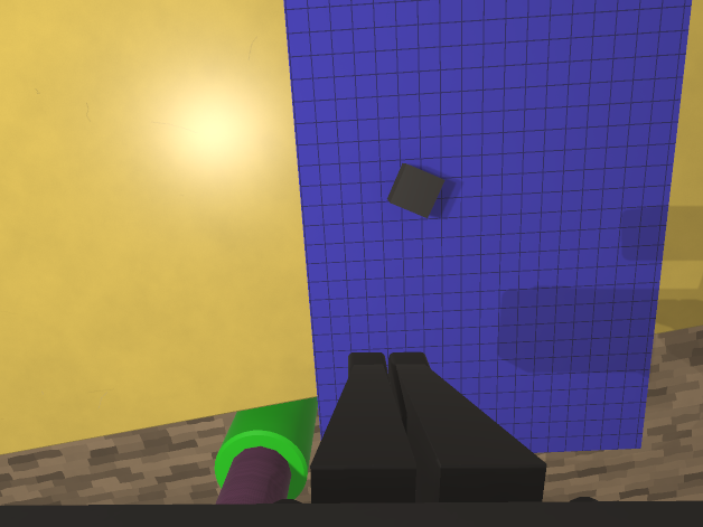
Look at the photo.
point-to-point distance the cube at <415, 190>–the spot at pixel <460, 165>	0.06 metres.
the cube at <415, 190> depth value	0.34 metres.
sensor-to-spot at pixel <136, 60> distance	0.35 metres.
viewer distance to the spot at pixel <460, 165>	0.37 metres.
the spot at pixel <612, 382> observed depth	0.41 metres.
